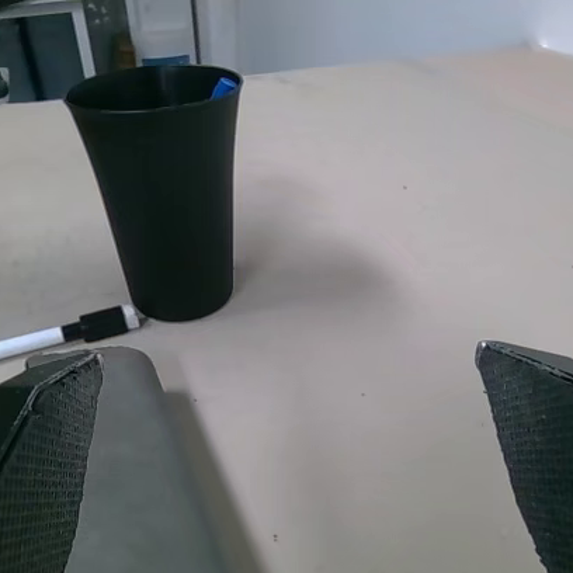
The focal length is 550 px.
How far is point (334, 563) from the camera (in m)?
0.187
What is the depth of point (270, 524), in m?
0.201
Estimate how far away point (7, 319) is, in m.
0.321
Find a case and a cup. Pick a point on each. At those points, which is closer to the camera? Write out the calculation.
Case: at (127, 561), depth ≈ 16.3 cm
Cup: at (153, 184), depth ≈ 24.9 cm
Depths: 16.3 < 24.9
Closer to the camera: case
